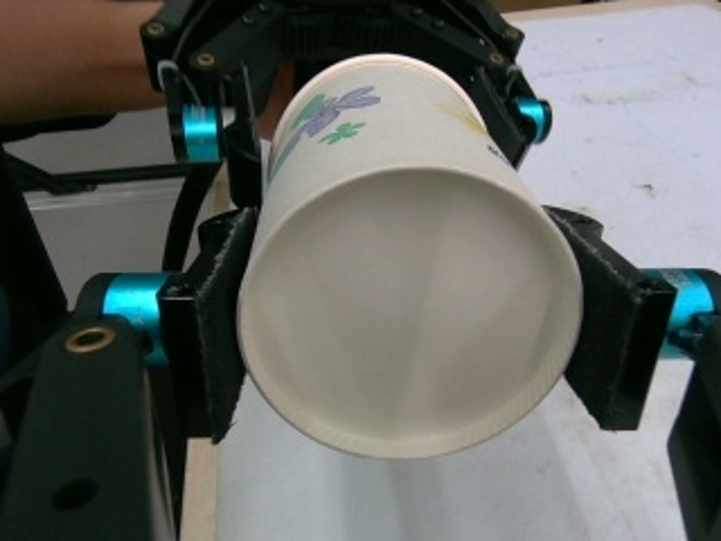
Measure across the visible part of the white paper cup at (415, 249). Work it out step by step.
True span ≈ 5.4 cm
Endpoints: (249, 362), (520, 179)
Apparent span = √((520 − 249)² + (362 − 179)²) = 327 px
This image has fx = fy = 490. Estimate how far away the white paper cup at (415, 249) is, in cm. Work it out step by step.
Depth = focal length × true span / apparent span = 490 × 5.4 / 327 = 8.1 cm
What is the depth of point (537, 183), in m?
0.310
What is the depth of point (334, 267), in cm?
7.8
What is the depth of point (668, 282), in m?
0.076
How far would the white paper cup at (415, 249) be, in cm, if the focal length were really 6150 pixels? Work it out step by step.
Depth = focal length × true span / apparent span = 6150 × 5.4 / 327 = 101.6 cm
